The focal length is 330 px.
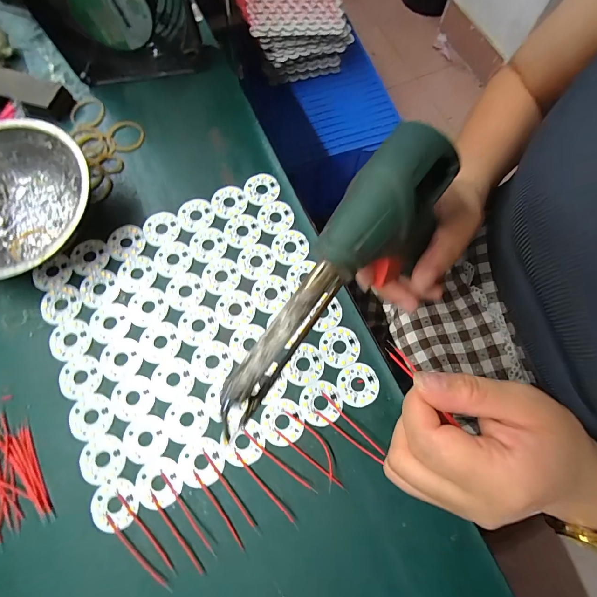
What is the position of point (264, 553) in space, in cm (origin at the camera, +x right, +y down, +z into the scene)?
(-2.2, 16.8, 21.8)

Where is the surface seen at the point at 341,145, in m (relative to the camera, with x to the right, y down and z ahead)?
(0.116, -0.409, 0.876)

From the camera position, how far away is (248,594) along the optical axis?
8.37 inches

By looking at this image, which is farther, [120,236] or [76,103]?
[76,103]

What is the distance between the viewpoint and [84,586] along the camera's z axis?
0.214 meters

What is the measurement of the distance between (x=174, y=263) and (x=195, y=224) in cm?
3.8

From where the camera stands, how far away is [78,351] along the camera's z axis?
0.840 ft

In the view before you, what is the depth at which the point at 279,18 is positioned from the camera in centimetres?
79.4

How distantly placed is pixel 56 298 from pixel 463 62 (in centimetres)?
164.3

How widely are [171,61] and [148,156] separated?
0.097m

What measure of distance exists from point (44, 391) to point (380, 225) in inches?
10.46

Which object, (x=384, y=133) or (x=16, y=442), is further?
(x=384, y=133)

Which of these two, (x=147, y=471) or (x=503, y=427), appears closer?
(x=503, y=427)

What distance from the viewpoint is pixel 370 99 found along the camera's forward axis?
0.918 metres

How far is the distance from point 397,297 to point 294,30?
34.37 inches

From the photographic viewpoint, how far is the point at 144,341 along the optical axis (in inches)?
10.11

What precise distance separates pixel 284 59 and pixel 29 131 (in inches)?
30.26

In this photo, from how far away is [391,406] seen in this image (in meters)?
0.241

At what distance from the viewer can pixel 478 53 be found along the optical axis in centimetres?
122.4

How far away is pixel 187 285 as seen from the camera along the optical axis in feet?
0.885

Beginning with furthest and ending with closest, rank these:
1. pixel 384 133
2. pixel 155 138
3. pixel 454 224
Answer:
pixel 384 133 > pixel 155 138 > pixel 454 224

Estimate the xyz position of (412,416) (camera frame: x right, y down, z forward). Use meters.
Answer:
(0.058, 0.060, 0.165)

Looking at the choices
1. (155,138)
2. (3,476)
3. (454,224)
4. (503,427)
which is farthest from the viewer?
(155,138)
